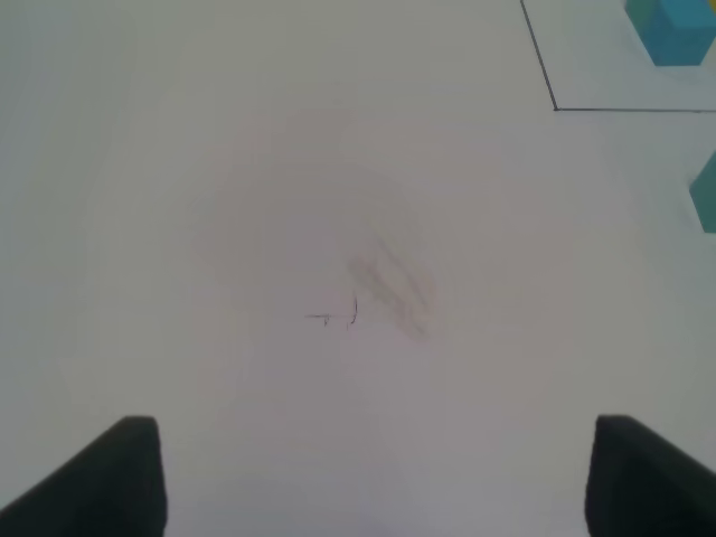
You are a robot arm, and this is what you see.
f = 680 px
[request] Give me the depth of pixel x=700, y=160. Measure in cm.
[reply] Close to 44.8 centimetres.
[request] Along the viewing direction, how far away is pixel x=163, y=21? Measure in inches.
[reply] Approximately 20.2 inches.
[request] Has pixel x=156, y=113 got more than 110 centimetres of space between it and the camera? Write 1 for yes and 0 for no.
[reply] 0
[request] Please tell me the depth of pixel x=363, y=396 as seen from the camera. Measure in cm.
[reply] About 34.9 centimetres from the camera.
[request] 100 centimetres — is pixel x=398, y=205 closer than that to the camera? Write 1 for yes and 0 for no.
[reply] 1
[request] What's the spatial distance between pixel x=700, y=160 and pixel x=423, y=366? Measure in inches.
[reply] About 9.5 inches.
